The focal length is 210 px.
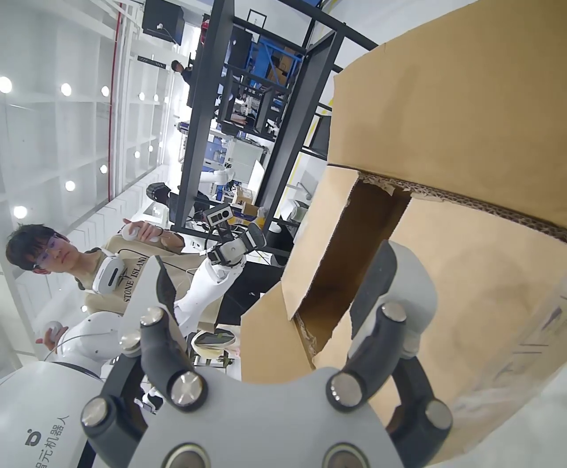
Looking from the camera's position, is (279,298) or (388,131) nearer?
(388,131)

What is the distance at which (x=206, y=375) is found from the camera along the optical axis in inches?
2.38

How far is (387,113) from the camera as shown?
201mm

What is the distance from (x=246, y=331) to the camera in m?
0.376

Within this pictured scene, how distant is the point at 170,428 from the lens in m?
0.050

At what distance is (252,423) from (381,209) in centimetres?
31.0

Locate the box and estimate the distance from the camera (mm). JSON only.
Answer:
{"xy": [465, 275], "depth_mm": 132}

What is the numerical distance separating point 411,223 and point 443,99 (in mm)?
99

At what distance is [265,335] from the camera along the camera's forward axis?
0.337m

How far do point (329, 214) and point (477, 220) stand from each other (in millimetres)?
167

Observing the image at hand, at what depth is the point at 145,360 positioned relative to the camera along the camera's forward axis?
0.064 metres

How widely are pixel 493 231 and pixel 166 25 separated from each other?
4053mm

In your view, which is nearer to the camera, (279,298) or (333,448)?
(333,448)

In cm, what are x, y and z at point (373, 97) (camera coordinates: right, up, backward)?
(10.0, 14.7, -21.8)

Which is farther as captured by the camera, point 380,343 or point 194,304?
point 194,304

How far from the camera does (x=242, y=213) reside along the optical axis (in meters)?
0.838

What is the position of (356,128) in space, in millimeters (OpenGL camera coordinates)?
(93, 128, -252)

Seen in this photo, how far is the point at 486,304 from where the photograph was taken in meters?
0.117
